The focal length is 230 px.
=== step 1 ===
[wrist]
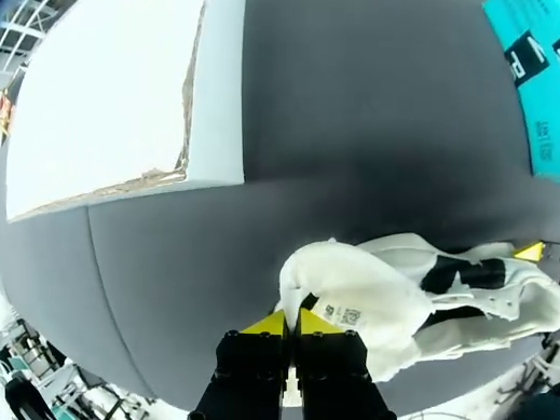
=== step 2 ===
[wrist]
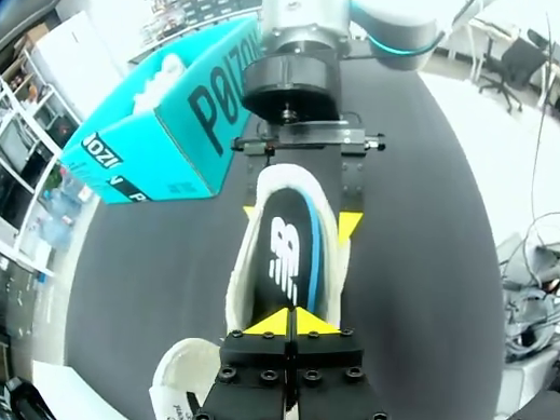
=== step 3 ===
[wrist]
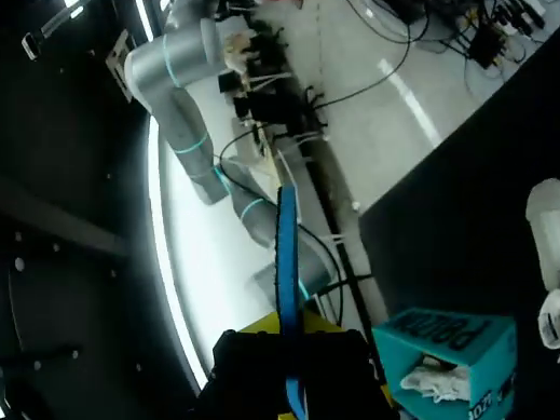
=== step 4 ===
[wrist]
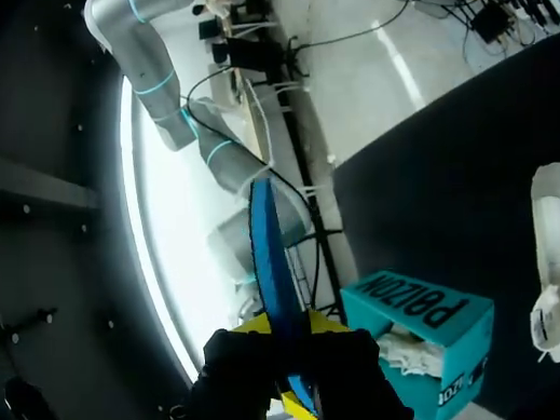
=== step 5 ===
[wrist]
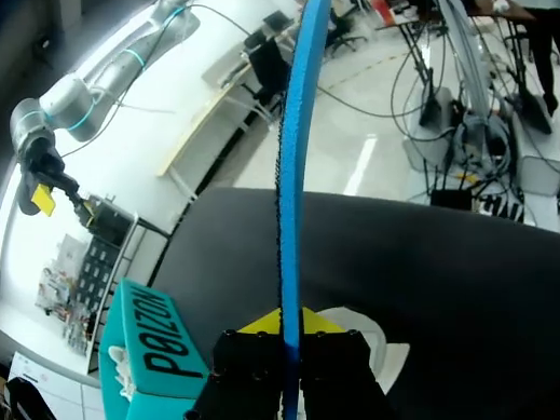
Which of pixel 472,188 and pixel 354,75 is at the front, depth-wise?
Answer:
pixel 472,188
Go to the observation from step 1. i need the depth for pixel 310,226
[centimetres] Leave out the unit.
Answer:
19.4
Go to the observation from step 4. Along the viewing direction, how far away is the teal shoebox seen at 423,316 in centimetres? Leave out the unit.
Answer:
32.5
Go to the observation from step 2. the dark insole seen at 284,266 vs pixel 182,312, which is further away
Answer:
pixel 182,312
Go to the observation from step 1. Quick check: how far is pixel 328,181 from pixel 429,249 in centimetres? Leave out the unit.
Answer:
11.0
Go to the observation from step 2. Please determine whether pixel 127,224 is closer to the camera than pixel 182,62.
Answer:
Yes
